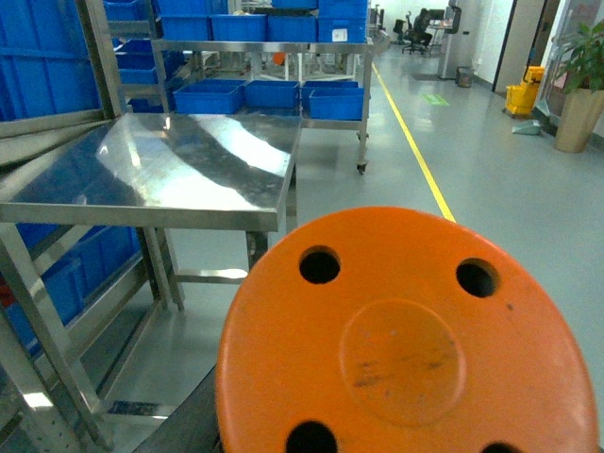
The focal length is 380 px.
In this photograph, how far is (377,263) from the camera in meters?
0.079

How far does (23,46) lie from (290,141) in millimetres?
640

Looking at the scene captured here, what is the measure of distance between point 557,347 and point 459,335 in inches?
0.66

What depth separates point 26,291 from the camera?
72.8cm

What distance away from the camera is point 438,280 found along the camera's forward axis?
7.7 cm

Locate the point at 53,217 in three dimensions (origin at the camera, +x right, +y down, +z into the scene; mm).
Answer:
(-430, -30, 633)

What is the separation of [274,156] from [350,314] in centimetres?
79.8

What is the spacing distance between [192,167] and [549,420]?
2.598ft

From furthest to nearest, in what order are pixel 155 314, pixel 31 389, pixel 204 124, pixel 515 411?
pixel 155 314 > pixel 204 124 > pixel 31 389 > pixel 515 411

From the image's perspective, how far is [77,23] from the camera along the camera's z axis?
1012 millimetres

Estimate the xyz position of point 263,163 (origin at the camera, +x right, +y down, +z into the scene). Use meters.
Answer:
(-0.095, -0.151, 0.801)

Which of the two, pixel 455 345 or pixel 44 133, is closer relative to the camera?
pixel 455 345

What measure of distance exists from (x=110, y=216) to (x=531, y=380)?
0.675m

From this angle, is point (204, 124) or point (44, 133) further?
point (204, 124)

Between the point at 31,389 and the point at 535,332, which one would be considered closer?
the point at 535,332

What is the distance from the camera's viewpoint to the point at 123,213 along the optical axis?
24.58 inches

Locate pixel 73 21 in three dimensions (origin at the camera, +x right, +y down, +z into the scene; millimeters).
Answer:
(-624, -567, 996)

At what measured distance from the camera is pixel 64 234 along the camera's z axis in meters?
0.813

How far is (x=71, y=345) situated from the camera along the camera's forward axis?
0.847 metres

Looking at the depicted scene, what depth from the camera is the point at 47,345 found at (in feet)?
2.643

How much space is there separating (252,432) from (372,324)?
28 mm

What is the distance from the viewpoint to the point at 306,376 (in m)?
0.067

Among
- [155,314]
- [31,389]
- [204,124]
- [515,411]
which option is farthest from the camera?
[155,314]
